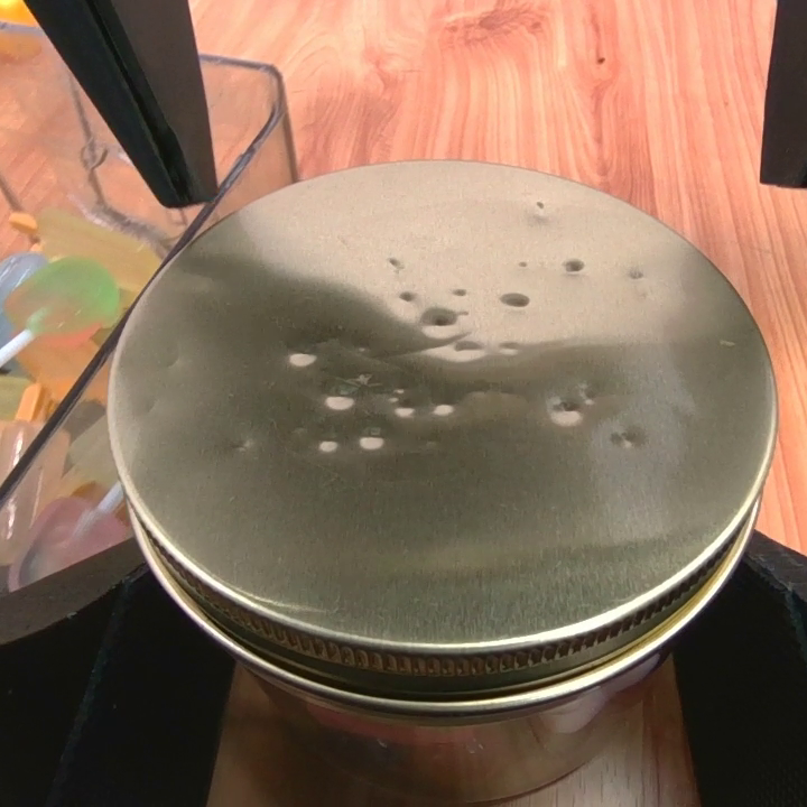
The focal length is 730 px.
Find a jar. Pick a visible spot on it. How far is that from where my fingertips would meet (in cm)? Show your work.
Where the fingertips would meet: at (454, 503), depth ≈ 14.9 cm
Jar: at (445, 405), depth ≈ 8.5 cm
Forward = object depth − fingertip depth = 8.5 − 14.9 = -6.4 cm
Right of the fingertips ≈ -0.1 cm
Down from the fingertips ≈ -2.0 cm
Total distance = √(forward² + right² + down²) = √((-6.4)² + (-0.1)² + (-2.0)²) = 6.7 cm
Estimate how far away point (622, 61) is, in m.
0.267
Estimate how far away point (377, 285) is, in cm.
9.9
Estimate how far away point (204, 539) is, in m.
0.075
